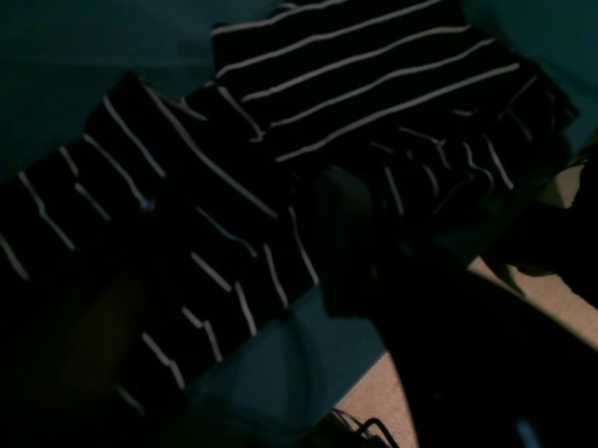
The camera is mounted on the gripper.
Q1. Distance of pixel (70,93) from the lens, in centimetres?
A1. 23.4 cm

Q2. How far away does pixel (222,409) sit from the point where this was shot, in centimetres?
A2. 20.5 cm

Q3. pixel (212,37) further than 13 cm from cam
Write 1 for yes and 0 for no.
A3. 1

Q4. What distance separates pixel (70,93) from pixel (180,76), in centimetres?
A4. 8.1 cm

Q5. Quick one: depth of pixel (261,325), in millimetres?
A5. 213 mm

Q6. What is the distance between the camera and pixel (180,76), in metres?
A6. 0.256 m

